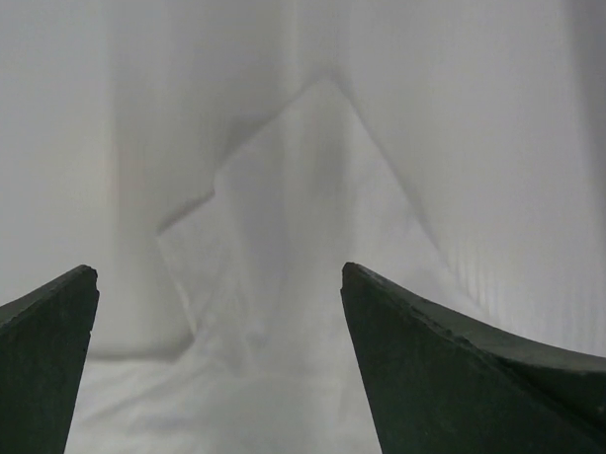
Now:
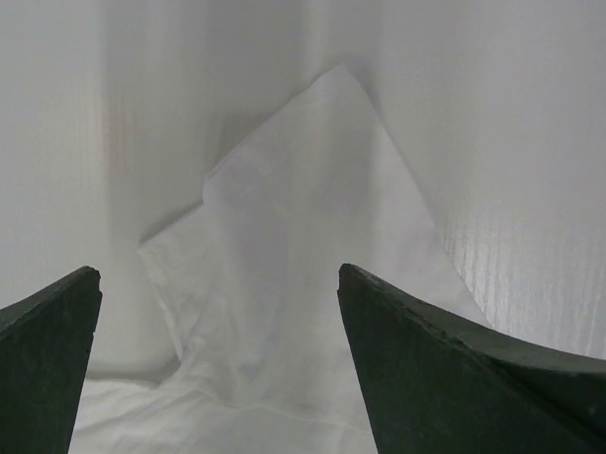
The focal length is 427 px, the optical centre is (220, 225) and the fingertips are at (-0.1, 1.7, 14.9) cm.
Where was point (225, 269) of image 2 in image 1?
[234, 252]
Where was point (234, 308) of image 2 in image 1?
[243, 286]
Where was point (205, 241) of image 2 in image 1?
[216, 227]
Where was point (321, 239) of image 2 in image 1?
[317, 224]
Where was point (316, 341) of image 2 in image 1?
[316, 311]
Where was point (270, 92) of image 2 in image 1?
[268, 101]
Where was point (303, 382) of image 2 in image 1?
[305, 349]
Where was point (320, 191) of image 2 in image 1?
[315, 183]
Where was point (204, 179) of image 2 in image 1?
[214, 173]
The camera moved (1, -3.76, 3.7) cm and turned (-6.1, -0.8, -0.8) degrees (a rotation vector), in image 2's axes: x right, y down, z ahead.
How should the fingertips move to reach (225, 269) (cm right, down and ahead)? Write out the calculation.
Match in image 1: (234, 252)
Lens distortion: small
Corrected for the turn = (234, 252) rotated by (6.1, 0.8, 0.8) degrees = (240, 207)
Parallax in y = 207 − 269 = -62 px
Pixels from centre = 207 − 225 = -18 px
Depth = (focal length × move down − pixels from centre × move ahead) ÷ parallax = (427 × (-3.76) − (-18) × 3.7) ÷ (-62) = (-1605.52 − (-66.6)) ÷ (-62) = -1538.92 ÷ (-62) = 24.8 cm
Right of the camera = (x − centre x) × depth ÷ focal length = (225 − 220) × 24.8 ÷ 427 = 0.3 cm
Down from the camera = (y − centre y) × depth ÷ focal length = (269 − 225) × 24.8 ÷ 427 = 2.6 cm
Offset = (right, down, depth) − fingertips = (0.3, 2.6, 24.8) − (-0.1, 1.7, 14.9) = (0.4, 0.9, 9.9) cm
Between the fingers? no
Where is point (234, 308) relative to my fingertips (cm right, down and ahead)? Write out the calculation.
Match in image 1: (243, 286)
Lens distortion: small
Corrected for the turn = (243, 286) rotated by (6.1, 0.8, 0.8) degrees = (248, 241)
Parallax in y = 241 − 308 = -67 px
Pixels from centre = 241 − 225 = 16 px
Depth = (focal length × move down − pixels from centre × move ahead) ÷ parallax = (427 × (-3.76) − 16 × 3.7) ÷ (-67) = (-1605.52 − 59.2) ÷ (-67) = -1664.72 ÷ (-67) = 24.8 cm
Right of the camera = (x − centre x) × depth ÷ focal length = (234 − 220) × 24.8 ÷ 427 = 0.8 cm
Down from the camera = (y − centre y) × depth ÷ focal length = (308 − 225) × 24.8 ÷ 427 = 4.8 cm
Offset = (right, down, depth) − fingertips = (0.8, 4.8, 24.8) − (-0.1, 1.7, 14.9) = (0.9, 3.1, 9.9) cm
Between the fingers? no
